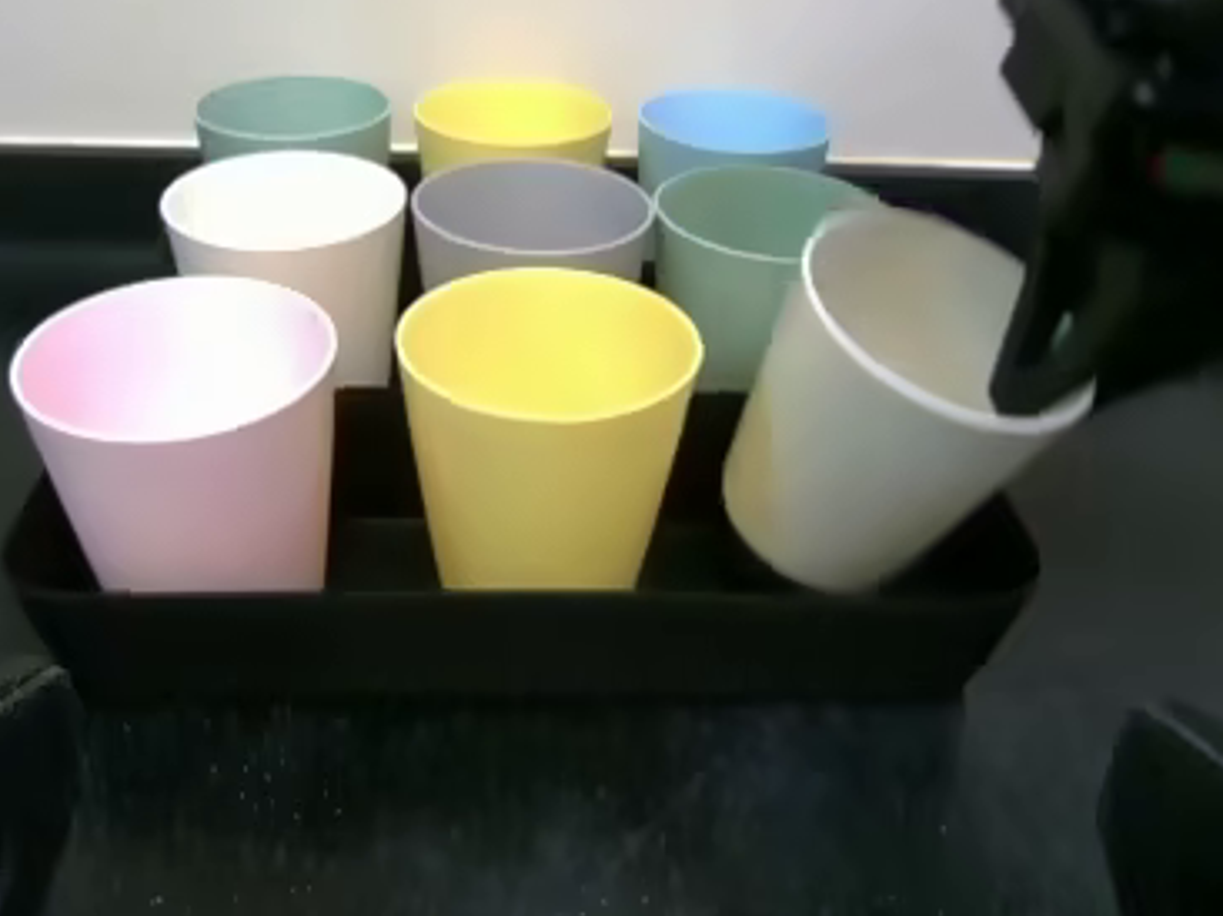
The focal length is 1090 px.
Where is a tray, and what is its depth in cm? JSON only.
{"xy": [489, 633], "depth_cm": 27.3}
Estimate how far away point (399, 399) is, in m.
0.342
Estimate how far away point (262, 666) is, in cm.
27.8
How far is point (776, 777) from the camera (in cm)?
27.2
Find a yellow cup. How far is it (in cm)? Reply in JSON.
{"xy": [542, 429], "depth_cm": 24.6}
